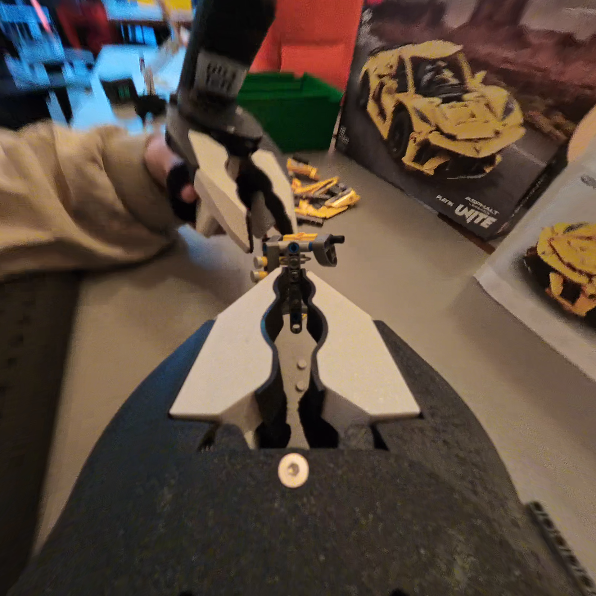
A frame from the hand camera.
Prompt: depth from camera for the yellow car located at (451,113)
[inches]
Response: about 13.6 inches

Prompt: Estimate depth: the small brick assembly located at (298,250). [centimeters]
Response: about 14.1 centimeters

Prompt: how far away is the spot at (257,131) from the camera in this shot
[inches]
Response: about 8.8 inches

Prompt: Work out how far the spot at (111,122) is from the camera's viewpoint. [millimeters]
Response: about 611 millimeters

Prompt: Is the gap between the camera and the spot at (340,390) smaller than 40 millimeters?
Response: no

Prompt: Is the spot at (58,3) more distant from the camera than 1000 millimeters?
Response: yes

